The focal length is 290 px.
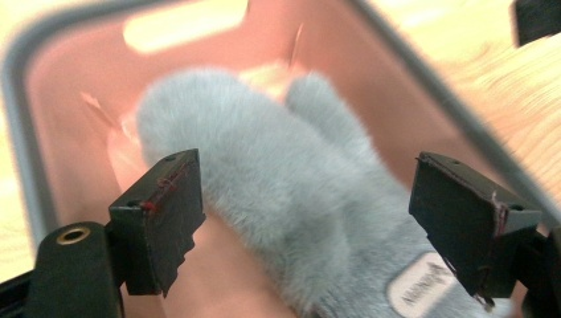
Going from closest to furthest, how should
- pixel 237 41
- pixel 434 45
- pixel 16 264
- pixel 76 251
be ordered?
pixel 76 251, pixel 16 264, pixel 237 41, pixel 434 45

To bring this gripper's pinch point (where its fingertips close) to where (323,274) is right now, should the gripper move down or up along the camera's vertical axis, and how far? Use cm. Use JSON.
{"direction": "down", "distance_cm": 6.4}

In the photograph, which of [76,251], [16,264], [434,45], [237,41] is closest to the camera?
[76,251]

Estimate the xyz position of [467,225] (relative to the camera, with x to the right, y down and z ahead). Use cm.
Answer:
(4.9, 1.7, 7.4)

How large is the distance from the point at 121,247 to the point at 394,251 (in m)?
0.170

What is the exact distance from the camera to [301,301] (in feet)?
0.569

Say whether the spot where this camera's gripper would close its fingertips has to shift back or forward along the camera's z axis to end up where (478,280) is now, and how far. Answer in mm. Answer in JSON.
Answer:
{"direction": "back", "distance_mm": 42}

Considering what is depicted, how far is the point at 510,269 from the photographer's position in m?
0.068

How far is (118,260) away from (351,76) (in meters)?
0.189

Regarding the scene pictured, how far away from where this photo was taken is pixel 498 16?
1.032 ft

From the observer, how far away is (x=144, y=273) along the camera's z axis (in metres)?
0.066

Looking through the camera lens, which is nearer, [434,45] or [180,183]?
[180,183]

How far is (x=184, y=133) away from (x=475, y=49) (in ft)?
0.970

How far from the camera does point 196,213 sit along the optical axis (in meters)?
0.091

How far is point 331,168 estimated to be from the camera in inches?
8.04

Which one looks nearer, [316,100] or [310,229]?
[310,229]

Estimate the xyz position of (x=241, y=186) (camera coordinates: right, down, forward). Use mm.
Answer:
(-26, 18, 192)

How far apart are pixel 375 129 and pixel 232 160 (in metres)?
0.106

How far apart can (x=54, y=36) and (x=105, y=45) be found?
0.025 meters

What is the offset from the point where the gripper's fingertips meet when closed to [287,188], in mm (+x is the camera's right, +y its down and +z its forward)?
(-5, 12, 79)

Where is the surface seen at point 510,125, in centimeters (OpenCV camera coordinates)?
(20.5, -3.0, 25.5)

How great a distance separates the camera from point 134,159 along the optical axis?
0.204m

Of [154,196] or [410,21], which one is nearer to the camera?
[154,196]

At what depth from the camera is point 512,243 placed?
6.6 cm

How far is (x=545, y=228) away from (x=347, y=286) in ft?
0.349

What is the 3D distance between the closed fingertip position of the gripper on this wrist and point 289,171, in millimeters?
84

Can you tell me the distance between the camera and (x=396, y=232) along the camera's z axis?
191 mm
